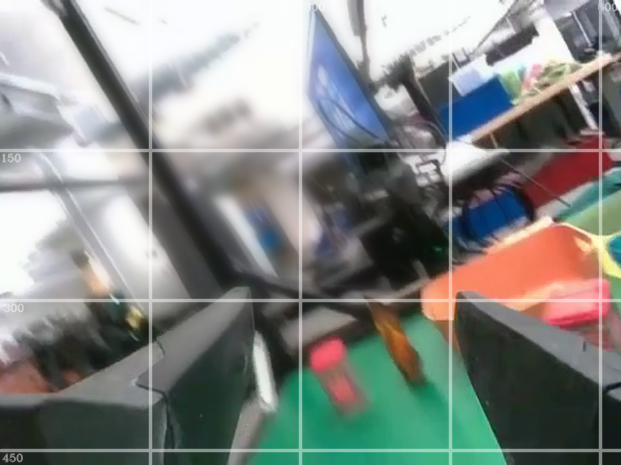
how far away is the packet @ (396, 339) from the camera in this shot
0.53 m.
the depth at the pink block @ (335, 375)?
0.55 m.
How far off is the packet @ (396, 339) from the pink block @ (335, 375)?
0.09 m.
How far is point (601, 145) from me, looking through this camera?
3.25 m.
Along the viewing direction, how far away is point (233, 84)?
3.97 m.
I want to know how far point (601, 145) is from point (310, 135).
2.44 m.
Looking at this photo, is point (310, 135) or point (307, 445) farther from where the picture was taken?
Point (310, 135).
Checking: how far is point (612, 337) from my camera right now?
0.33 m.
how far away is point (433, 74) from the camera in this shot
3.43 m.
